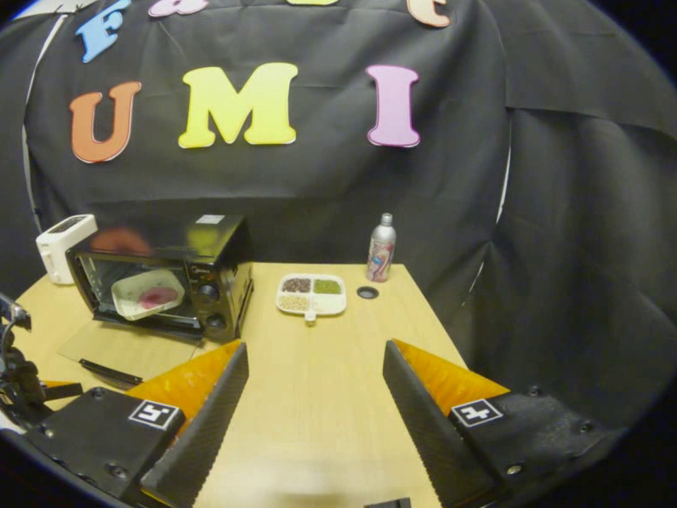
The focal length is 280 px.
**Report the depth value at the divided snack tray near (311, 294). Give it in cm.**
The camera is 61.2 centimetres from the divided snack tray near (311, 294).

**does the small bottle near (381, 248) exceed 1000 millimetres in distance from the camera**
Nope.

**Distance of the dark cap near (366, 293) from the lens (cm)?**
65.1 centimetres, roughly.

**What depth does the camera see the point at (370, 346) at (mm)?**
Around 482 millimetres.

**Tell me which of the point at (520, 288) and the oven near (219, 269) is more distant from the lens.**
Farther: the point at (520, 288)

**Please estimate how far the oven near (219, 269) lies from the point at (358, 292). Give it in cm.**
My estimate is 35.8 centimetres.

